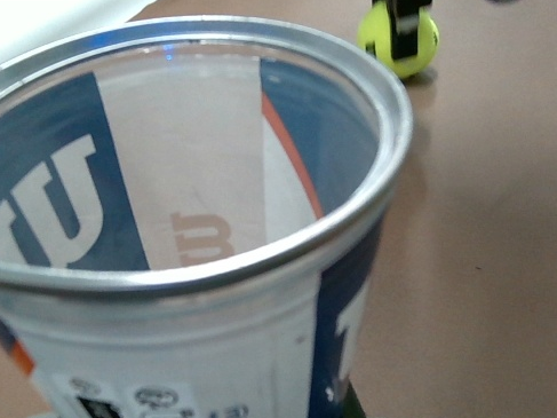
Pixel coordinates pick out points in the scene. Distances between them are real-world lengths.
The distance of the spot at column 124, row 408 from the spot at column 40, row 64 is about 92 mm.
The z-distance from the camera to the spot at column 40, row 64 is 116 mm.
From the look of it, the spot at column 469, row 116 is 474 mm from the camera.
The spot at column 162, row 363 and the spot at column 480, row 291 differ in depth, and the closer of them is the spot at column 162, row 363.
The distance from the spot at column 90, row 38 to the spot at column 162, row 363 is 96 mm.
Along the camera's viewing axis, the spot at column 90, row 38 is 124 mm out.
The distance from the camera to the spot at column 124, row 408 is 78 mm.
